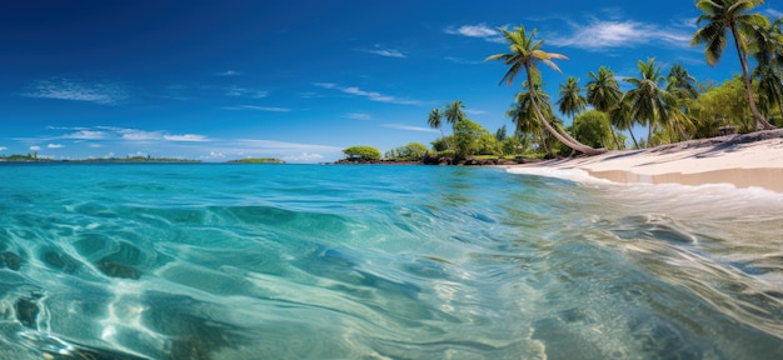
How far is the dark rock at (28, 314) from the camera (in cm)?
205.0
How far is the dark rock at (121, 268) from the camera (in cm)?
285.8
